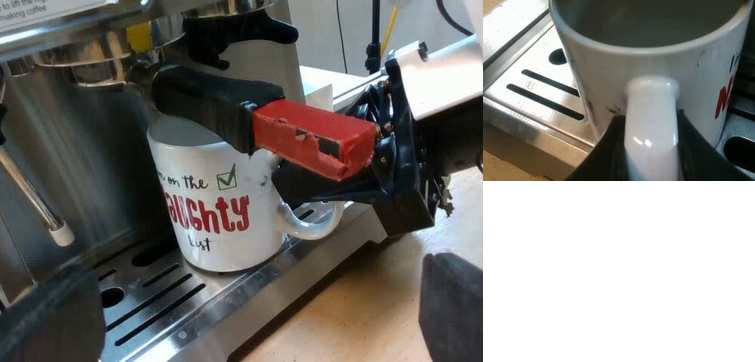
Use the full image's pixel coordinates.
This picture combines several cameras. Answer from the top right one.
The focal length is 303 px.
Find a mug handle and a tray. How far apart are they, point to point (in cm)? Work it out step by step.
Mug handle: at (651, 111), depth ≈ 9.8 cm
Tray: at (530, 67), depth ≈ 24.3 cm
Offset in the image plane ≈ 9.4 cm
Depth offset = 24.3 − 9.8 = 14.5 cm
Distance = √(offset in the image plane² + depth offset²) = √(9.4² + 14.5²) = 17.3 cm
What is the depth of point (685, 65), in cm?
10.8
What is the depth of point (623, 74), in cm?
10.9
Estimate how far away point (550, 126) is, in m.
0.205
